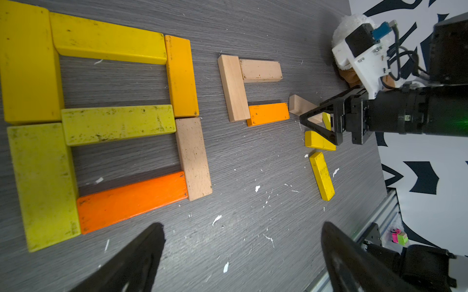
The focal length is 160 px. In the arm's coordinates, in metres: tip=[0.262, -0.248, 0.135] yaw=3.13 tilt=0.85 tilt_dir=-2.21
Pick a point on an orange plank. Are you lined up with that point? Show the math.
Orange plank: pixel (108, 207)
Where the gripper would land if lowered straight down: (181, 202)
Error right in the picture: about -0.069 m
Error up in the picture: about 0.004 m
Picture right, in the arm's axes = (cos(yaw), sin(yaw)) = (cos(3.13), sin(3.13)) = (-1.000, 0.012)
Picture up, in the arm's axes = (-sin(yaw), cos(yaw)) = (-0.012, -1.000)
Move = error right * picture right + error up * picture up = -0.069 * (-1.000, 0.012) + 0.004 * (-0.012, -1.000) = (0.069, -0.005) m
New position = tip + move = (0.262, -0.248) + (0.069, -0.005) = (0.331, -0.253) m
Length of the move = sqrt(0.069^2 + (-0.005)^2) = 0.069 m
Lined up (within 0.02 m)? 0.069 >= 0.02, so no
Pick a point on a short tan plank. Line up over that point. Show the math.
Short tan plank: pixel (189, 134)
Where the gripper would land if lowered straight down: (181, 202)
Error right in the picture: about -0.001 m
Error up in the picture: about 0.074 m
Picture right, in the arm's axes = (cos(yaw), sin(yaw)) = (cos(3.13), sin(3.13)) = (-1.000, 0.012)
Picture up, in the arm's axes = (-sin(yaw), cos(yaw)) = (-0.012, -1.000)
Move = error right * picture right + error up * picture up = -0.001 * (-1.000, 0.012) + 0.074 * (-0.012, -1.000) = (0.000, -0.074) m
New position = tip + move = (0.262, -0.248) + (0.000, -0.074) = (0.262, -0.322) m
Length of the move = sqrt(0.000^2 + (-0.074)^2) = 0.074 m
Lined up to begin with (within 0.02 m)? 0.074 >= 0.02, so no
